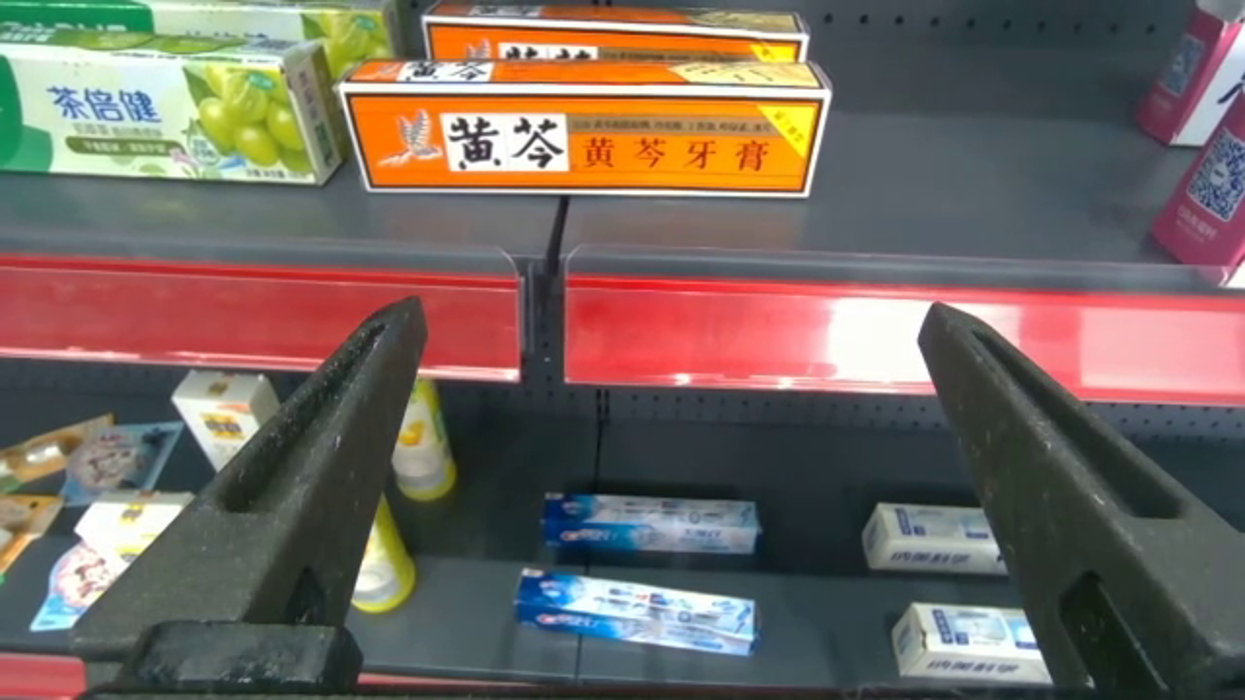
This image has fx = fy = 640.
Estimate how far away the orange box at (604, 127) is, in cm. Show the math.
Physical span ≈ 18.8 cm
Edges: (350, 125), (821, 130)
Apparent span = √((821 - 350)² + (130 - 125)²) = 471 px
Distance = focal length · physical span / apparent span = 640 · 18.8 / 471 = 25.5 cm
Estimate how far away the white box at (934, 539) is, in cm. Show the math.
Physical span ≈ 6.0 cm
Edges: (934, 570), (936, 507)
Apparent span = √((936 - 934)² + (570 - 507)²) = 63 px
Distance = focal length · physical span / apparent span = 640 · 6.0 / 63 = 61.0 cm
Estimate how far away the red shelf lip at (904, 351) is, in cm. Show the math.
Physical span ≈ 4.1 cm
Edges: (903, 390), (907, 285)
Apparent span = √((907 - 903)² + (390 - 285)²) = 105 px
Distance = focal length · physical span / apparent span = 640 · 4.1 / 105 = 25.0 cm
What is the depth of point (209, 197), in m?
0.263
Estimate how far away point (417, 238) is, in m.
0.244
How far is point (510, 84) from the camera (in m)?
0.243
